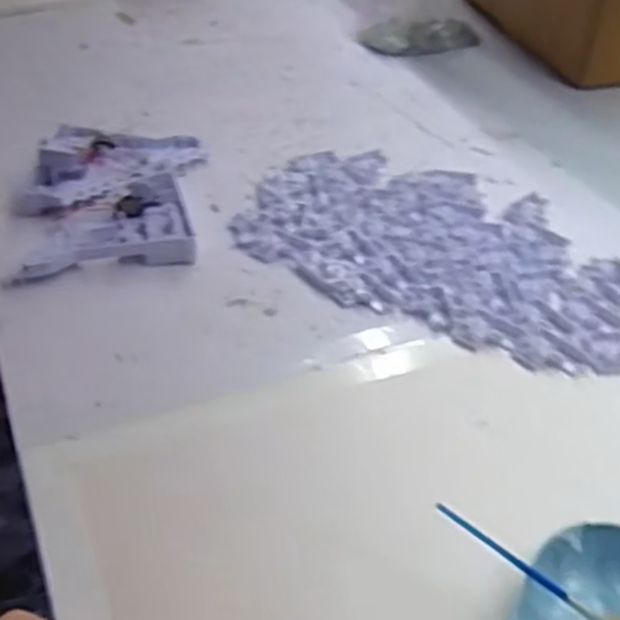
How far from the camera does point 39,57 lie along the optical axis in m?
1.080

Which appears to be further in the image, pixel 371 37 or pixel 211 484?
pixel 371 37

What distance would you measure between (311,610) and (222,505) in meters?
0.089

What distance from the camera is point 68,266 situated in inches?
27.51

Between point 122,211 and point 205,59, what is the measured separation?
410mm

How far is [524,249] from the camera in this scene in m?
0.739

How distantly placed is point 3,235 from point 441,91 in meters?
0.538

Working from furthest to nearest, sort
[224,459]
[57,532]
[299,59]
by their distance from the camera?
[299,59], [224,459], [57,532]

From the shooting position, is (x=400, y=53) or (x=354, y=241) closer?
(x=354, y=241)

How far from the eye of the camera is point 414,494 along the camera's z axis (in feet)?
1.777

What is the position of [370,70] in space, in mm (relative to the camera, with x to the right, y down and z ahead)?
(73, -295, 1037)

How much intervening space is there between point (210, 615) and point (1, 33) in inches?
37.07

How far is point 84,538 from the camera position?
0.489m

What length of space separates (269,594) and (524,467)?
0.197 m

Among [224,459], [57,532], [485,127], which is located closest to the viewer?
[57,532]

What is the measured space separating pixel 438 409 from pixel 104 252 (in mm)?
314

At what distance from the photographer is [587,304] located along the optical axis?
684 millimetres

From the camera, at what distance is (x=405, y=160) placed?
2.829 feet

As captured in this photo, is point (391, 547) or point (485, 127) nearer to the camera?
point (391, 547)

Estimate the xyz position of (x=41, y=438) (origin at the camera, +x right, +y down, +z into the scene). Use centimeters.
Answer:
(-18.5, 8.9, 55.1)

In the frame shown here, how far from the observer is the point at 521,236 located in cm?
75.7

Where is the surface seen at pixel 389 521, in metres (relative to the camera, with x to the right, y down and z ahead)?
(0.051, 0.135, 0.523)

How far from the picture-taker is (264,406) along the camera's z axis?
0.591 meters
